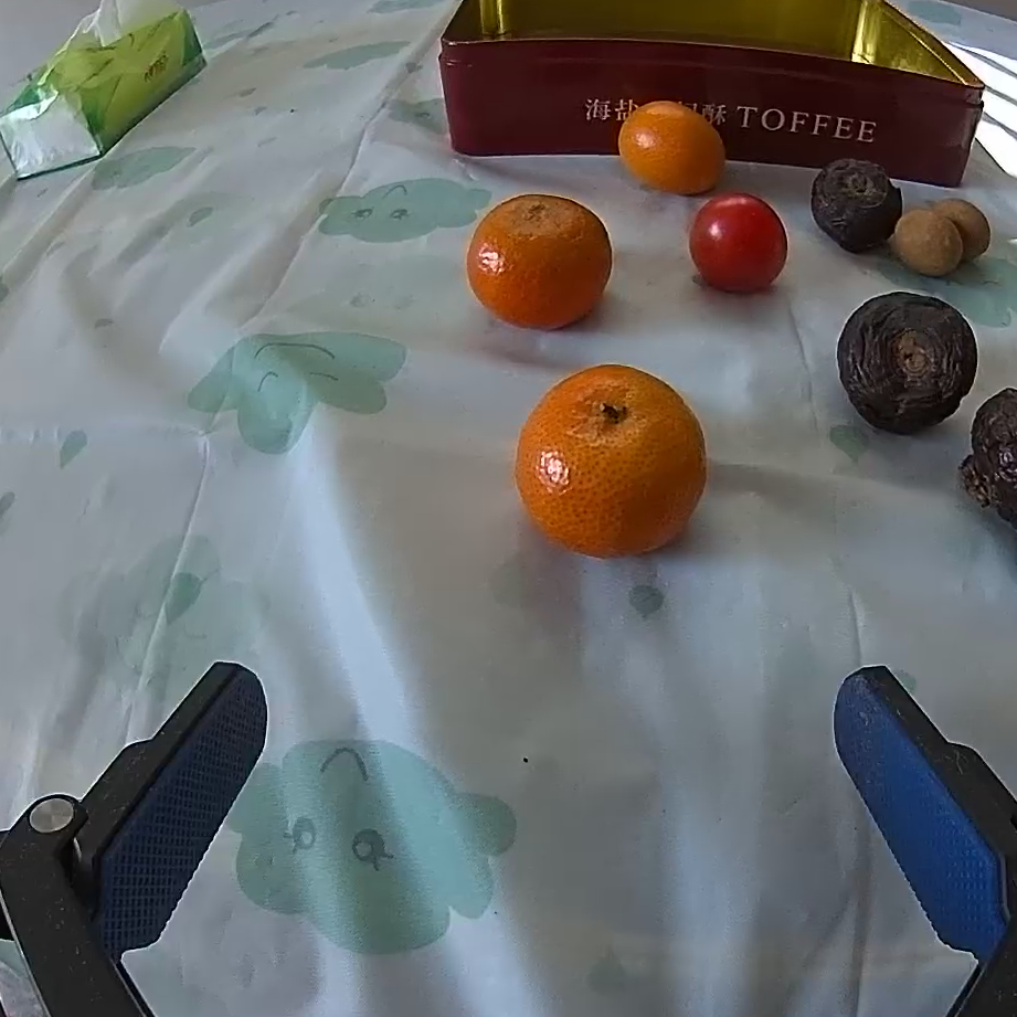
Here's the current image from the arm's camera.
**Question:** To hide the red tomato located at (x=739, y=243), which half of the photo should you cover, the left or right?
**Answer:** Right.

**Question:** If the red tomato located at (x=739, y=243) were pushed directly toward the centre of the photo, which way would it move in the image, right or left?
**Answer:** Left.

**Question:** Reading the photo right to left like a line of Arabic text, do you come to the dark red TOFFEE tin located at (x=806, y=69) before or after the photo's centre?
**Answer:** Before.

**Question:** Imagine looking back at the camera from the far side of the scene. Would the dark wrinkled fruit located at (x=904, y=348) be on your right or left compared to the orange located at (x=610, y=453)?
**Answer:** Left.

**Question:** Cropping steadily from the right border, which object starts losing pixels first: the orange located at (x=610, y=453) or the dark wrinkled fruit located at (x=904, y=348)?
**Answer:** The dark wrinkled fruit.

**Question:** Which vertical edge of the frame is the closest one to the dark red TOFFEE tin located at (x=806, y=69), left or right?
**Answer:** Right.

